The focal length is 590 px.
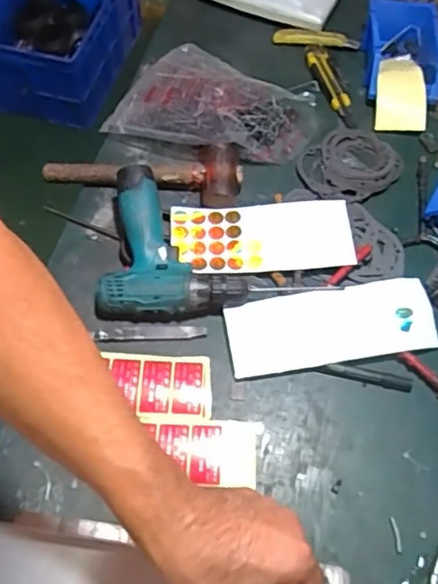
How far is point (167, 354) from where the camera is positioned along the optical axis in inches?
29.00

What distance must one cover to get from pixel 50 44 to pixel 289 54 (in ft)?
3.981

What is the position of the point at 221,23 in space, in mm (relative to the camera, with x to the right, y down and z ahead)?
(5, -493, 1045)

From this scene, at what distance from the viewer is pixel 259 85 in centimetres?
84.8

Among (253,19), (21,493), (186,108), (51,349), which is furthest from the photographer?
(253,19)

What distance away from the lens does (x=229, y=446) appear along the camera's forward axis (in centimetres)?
68.7

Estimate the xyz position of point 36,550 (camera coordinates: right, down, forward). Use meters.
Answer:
(-0.134, 0.190, 0.450)

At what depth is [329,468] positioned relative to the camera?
2.221ft

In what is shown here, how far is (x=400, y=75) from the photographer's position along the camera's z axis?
36.17 inches

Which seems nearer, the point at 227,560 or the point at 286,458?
the point at 227,560

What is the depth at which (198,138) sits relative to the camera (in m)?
0.839

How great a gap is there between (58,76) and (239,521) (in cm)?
153.8

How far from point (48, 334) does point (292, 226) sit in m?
0.495

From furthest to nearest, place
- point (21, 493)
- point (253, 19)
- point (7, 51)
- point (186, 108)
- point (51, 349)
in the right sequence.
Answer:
point (7, 51)
point (253, 19)
point (186, 108)
point (21, 493)
point (51, 349)

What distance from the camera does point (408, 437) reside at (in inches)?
27.10

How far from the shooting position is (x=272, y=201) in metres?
0.832

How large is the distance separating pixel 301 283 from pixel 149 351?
0.216 m

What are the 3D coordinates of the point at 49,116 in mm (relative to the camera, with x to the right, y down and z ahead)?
(-521, -545, 1796)

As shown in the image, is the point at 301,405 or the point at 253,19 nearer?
the point at 301,405

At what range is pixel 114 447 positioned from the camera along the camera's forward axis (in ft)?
1.208

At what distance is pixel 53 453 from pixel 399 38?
0.916m

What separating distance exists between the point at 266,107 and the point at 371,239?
0.248m

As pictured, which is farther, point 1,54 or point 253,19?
point 1,54
